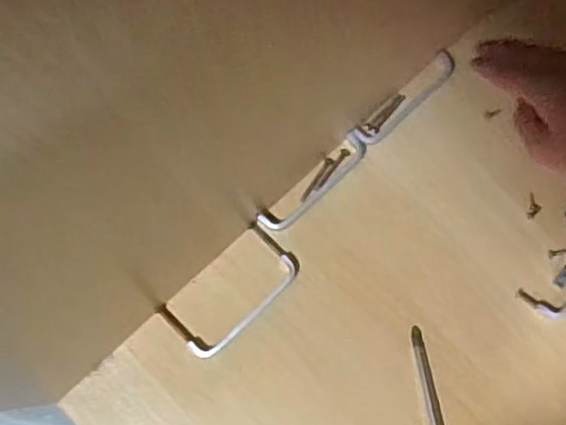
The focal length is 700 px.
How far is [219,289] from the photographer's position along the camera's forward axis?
1.769 feet

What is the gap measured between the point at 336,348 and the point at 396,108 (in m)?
0.20

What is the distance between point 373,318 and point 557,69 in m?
0.22

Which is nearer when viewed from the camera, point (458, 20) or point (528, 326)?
point (528, 326)

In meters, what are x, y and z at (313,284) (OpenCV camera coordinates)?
(0.024, 0.056, 0.533)

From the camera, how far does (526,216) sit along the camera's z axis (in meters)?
0.54

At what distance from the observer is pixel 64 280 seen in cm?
52.8

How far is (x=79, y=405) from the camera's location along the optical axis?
0.53m

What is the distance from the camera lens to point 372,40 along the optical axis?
563mm

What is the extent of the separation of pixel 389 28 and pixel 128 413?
36.3 cm

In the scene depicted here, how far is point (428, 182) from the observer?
547 mm

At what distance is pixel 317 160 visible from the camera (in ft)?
1.86

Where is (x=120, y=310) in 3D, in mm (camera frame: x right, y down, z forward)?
(-127, 77, 553)

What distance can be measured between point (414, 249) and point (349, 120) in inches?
4.56

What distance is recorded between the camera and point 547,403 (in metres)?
0.50

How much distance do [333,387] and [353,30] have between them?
11.06 inches

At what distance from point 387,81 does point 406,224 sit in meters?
0.12

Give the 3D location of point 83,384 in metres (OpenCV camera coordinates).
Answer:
(-0.151, 0.131, 0.532)

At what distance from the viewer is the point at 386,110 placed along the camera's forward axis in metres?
0.56
